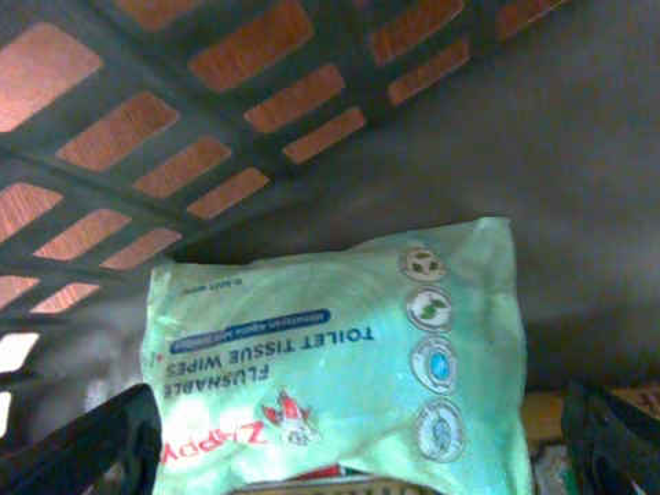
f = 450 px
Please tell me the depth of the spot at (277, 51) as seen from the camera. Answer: It's about 10.2 cm away.
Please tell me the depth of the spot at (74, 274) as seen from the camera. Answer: It's about 14.5 cm away.
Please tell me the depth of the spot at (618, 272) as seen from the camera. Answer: It's about 13.9 cm away.
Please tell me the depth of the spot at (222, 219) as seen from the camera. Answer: It's about 15.5 cm away.
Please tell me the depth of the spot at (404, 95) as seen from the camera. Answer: It's about 14.1 cm away.
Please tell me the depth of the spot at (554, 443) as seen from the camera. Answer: It's about 12.0 cm away.
